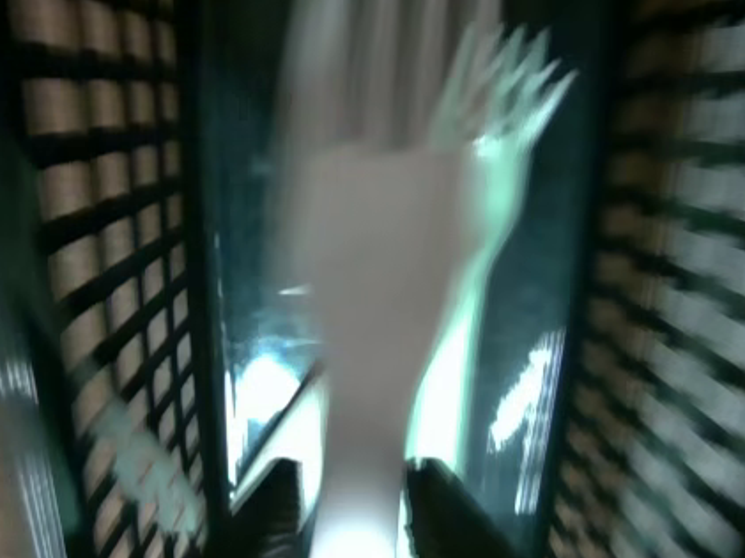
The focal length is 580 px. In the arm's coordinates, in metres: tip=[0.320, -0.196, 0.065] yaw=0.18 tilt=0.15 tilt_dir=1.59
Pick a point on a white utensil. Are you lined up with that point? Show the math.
White utensil: at (370, 247)
Where the gripper would land: (339, 347)
Error right in the picture ≈ 0.008 m
Error up in the picture ≈ 0.027 m
Picture right, in the arm's axes = (cos(yaw), sin(yaw)) = (cos(0.18), sin(0.18)) = (0.984, 0.179)
Picture up, in the arm's axes = (-sin(yaw), cos(yaw)) = (-0.179, 0.984)
Move = error right · picture right + error up · picture up = 0.008 · (0.984, 0.179) + 0.027 · (-0.179, 0.984) = (0.003, 0.028) m
Target = tip + move = (0.320, -0.196) + (0.003, 0.028) = (0.323, -0.168) m
Distance to move = √(0.003² + 0.028²) = 0.028 m
Lined up (within 0.02 m)? 0.028 ≥ 0.02, so no
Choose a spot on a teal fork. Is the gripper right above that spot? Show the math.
Teal fork: at (496, 176)
Where the gripper would land: (339, 347)
Error right in the picture ≈ 0.038 m
Error up in the picture ≈ 0.044 m
Picture right, in the arm's axes = (cos(yaw), sin(yaw)) = (cos(0.18), sin(0.18)) = (0.984, 0.179)
Picture up, in the arm's axes = (-sin(yaw), cos(yaw)) = (-0.179, 0.984)
Move = error right · picture right + error up · picture up = 0.038 · (0.984, 0.179) + 0.044 · (-0.179, 0.984) = (0.030, 0.050) m
Target = tip + move = (0.320, -0.196) + (0.030, 0.050) = (0.350, -0.146) m
Distance to move = √(0.030² + 0.050²) = 0.058 m
Lined up (within 0.02 m)? 0.058 ≥ 0.02, so no
